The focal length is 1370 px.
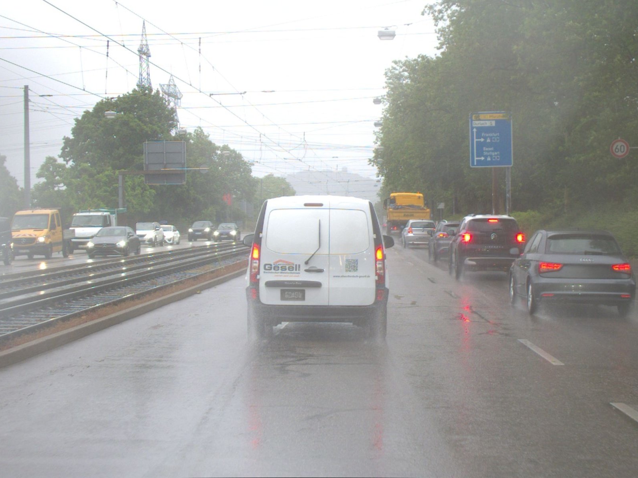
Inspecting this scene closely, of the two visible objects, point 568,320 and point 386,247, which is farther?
point 568,320

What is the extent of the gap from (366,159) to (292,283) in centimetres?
167

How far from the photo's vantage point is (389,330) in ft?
50.1

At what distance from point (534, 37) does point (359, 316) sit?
1762 inches

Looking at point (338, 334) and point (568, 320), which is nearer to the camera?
point (338, 334)

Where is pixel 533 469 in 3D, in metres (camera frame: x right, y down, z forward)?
(1.33, 1.42, 8.53)

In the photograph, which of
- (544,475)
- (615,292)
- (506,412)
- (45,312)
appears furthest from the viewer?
(45,312)

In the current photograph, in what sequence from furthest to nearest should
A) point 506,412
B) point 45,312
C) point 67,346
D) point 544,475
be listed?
point 45,312
point 67,346
point 506,412
point 544,475

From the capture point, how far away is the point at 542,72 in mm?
61393

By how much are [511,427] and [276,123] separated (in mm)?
6671

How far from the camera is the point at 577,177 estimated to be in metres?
59.6

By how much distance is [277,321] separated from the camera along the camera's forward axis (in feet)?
52.1

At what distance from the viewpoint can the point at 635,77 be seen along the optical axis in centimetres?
4931

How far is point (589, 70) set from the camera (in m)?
53.3

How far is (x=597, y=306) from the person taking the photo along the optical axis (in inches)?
817

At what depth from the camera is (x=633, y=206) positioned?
5287 centimetres

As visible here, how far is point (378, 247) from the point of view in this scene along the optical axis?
52.3 feet

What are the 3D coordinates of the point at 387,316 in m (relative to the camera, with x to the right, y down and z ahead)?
(0.80, 0.89, 15.83)

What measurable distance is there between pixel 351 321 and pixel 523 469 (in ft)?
24.5

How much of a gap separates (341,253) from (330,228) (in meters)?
0.34

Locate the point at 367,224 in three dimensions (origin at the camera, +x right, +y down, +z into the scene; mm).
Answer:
(564, -175, 15991)

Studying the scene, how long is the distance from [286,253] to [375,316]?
49.9 inches

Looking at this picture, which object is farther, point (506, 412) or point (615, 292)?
point (615, 292)
